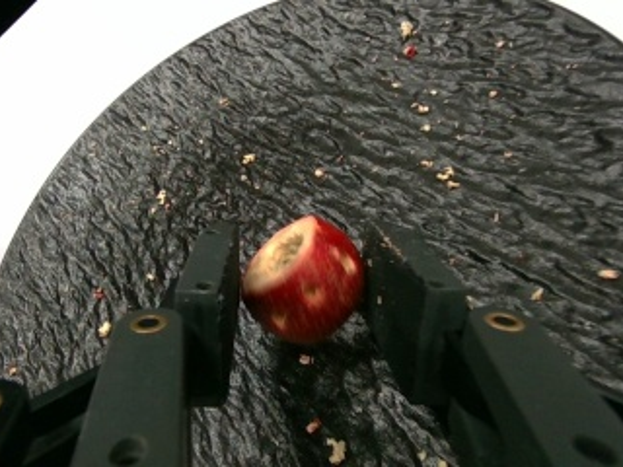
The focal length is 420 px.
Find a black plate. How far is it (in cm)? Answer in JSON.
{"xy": [294, 88], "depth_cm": 15.8}
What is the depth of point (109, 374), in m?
0.055
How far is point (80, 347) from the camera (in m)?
0.139
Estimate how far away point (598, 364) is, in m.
0.075
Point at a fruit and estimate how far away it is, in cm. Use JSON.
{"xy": [302, 277], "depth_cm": 8.7}
